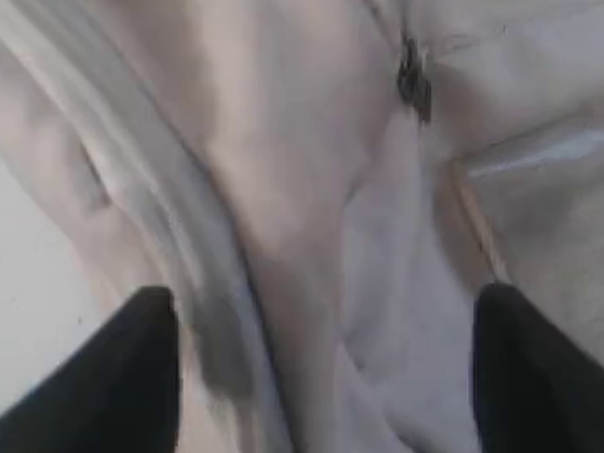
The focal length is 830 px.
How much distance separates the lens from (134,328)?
4.18 inches

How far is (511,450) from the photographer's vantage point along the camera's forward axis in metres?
0.107

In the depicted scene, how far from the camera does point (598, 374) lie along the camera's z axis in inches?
3.73

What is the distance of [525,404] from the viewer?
99mm

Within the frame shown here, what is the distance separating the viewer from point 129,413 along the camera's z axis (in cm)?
9.7

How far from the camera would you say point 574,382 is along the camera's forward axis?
0.298 feet

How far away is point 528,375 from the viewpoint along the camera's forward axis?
9.6 centimetres

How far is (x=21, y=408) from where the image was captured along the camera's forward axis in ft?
0.285

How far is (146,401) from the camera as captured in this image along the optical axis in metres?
0.104
